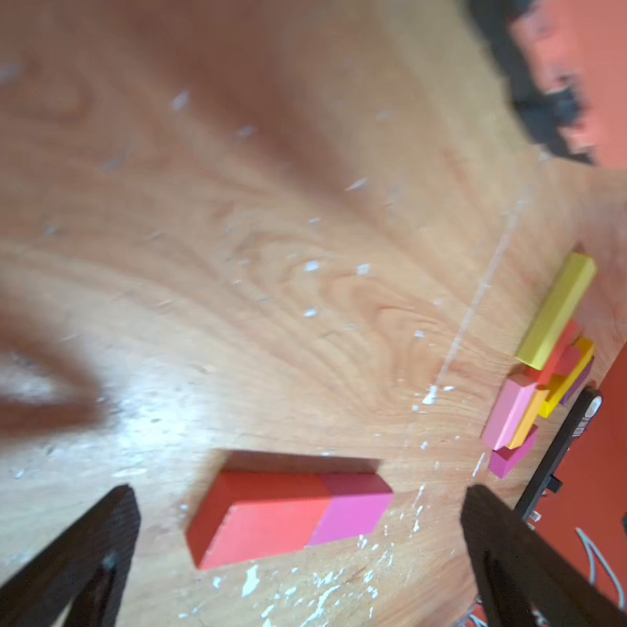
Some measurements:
Question: Give the lateral move that would center the gripper on the yellow block @ 576,275. Don't use digits.
Answer: right: twenty-one centimetres

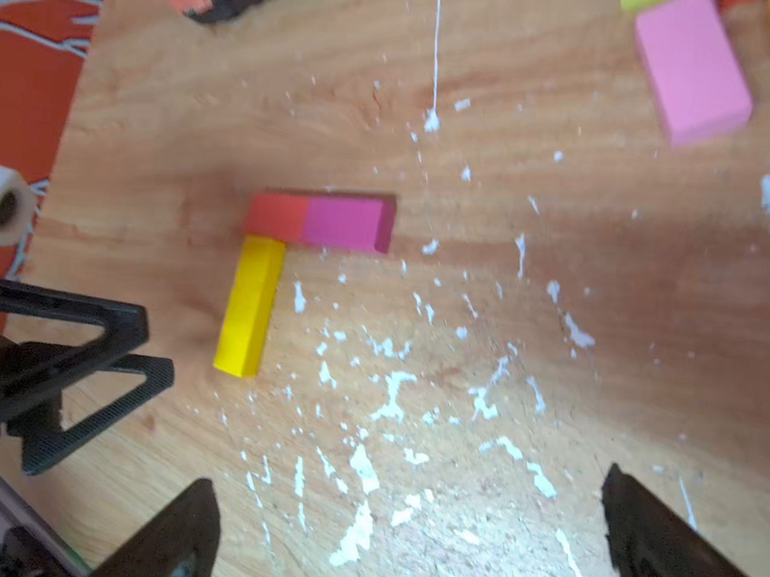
Question: Give the lateral move that would center the gripper on the long yellow block @ 261,255. Don't use digits.
Answer: left: eleven centimetres

